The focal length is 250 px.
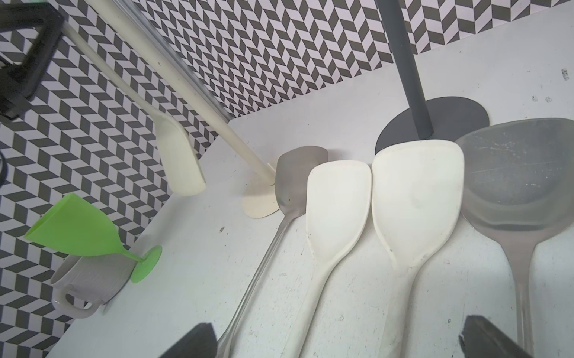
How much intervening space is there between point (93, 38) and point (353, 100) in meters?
0.642

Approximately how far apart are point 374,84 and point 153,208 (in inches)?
25.54

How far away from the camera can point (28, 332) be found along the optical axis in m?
0.543

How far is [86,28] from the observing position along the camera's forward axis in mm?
653

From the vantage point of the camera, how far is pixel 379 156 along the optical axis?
25.7 centimetres

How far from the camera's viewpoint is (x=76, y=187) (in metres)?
0.629

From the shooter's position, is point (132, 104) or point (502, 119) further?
point (132, 104)

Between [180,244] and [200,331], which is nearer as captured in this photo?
[200,331]

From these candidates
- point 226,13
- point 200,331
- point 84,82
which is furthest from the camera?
point 84,82

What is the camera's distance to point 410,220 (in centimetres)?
22.5

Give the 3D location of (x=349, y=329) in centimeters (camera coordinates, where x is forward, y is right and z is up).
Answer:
(21.0, 5.5, -12.3)

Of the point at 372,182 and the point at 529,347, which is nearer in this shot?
the point at 529,347

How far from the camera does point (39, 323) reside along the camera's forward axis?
0.552 metres

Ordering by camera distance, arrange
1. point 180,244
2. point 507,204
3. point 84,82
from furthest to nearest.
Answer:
point 84,82, point 180,244, point 507,204

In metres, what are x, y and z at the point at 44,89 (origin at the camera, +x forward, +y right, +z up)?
(0.600, -0.507, 0.175)

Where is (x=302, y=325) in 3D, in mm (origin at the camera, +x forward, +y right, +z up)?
(233, 16, -130)

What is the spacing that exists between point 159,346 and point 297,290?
216mm

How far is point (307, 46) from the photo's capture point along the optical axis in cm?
53.9

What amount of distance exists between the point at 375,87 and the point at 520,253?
34.0cm

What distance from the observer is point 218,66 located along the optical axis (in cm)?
70.0

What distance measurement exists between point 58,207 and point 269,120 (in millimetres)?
406

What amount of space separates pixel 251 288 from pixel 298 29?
0.469 m

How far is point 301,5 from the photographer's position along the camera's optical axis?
483 millimetres
